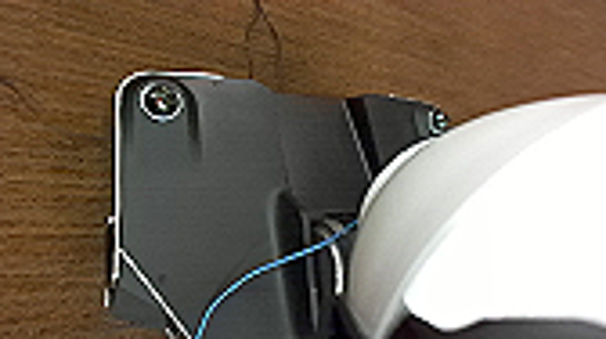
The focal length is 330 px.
So how far away from us is the point at (575, 203) in this picture?
a. 6.5 centimetres
b. 11.5 centimetres
b
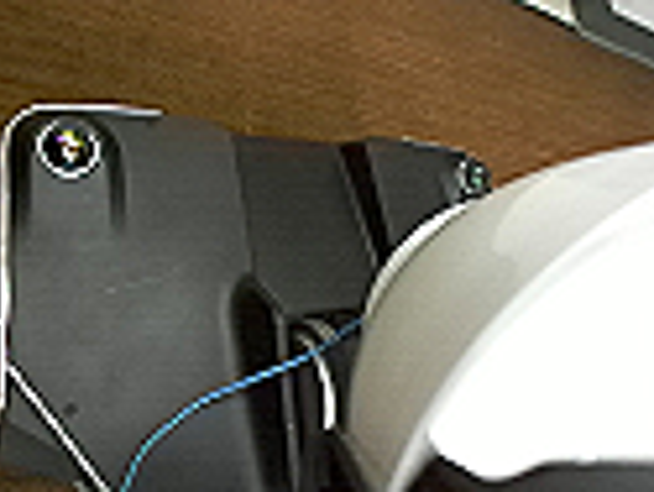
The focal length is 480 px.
So how far away from us is the point at (2, 389) in this picture?
a. 35.7 centimetres
b. 17.0 centimetres
a
